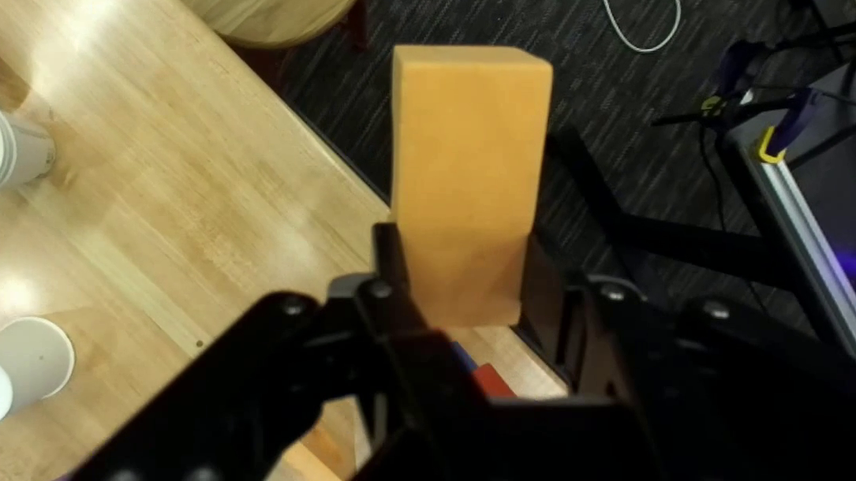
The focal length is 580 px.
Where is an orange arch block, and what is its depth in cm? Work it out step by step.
Pixel: (472, 150)
Edges: (469, 327), (472, 46)
Span in pixels = sqrt((472 - 469)^2 + (327 - 46)^2) = 281 px
Actual span ≈ 8.1 cm
Depth = focal length * actual span / span in pixels = 580 * 8.1 / 281 = 16.7 cm
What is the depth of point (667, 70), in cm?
158.4
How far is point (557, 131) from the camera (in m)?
1.536
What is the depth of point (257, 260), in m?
0.561
